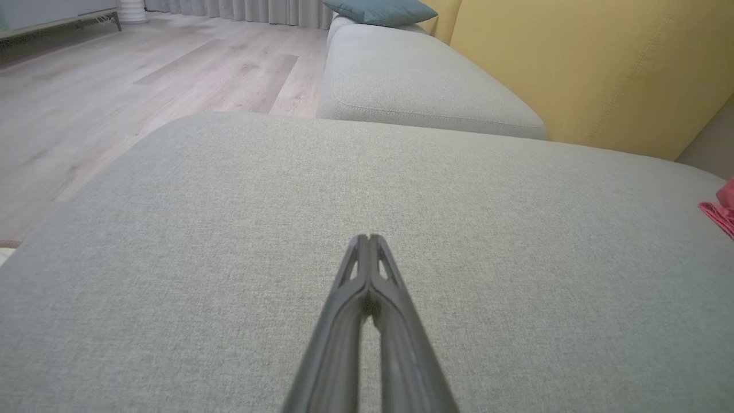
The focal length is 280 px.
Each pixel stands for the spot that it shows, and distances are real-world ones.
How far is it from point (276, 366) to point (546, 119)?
84.8 centimetres

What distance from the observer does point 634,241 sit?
0.280 metres

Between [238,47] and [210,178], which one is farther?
[238,47]

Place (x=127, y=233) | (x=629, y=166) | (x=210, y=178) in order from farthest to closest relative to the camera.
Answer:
1. (x=629, y=166)
2. (x=210, y=178)
3. (x=127, y=233)

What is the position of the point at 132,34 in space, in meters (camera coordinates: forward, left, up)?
(2.079, 1.840, 1.449)

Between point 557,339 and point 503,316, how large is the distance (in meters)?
0.041

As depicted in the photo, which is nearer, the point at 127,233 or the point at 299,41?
the point at 127,233

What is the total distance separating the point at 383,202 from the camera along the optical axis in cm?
27.9

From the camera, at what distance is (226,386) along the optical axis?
0.158 meters

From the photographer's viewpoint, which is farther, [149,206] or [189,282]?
[149,206]

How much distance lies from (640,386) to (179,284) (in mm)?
332

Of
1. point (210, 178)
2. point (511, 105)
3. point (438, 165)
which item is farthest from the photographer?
point (511, 105)

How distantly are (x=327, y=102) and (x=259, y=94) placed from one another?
99.6cm

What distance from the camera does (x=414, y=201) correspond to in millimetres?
286

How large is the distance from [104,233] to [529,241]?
37.4cm

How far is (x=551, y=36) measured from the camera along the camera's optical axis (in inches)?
28.83

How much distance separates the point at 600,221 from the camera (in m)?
0.298

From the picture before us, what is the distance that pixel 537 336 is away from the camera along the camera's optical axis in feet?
0.653

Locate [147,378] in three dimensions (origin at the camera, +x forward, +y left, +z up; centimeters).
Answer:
(15.6, 12.7, -9.3)

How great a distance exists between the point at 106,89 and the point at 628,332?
1.940 m

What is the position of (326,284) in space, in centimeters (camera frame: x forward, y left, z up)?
(20.7, 3.0, -4.9)

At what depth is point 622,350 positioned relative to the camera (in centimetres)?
19.9

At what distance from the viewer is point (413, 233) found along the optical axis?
254 millimetres
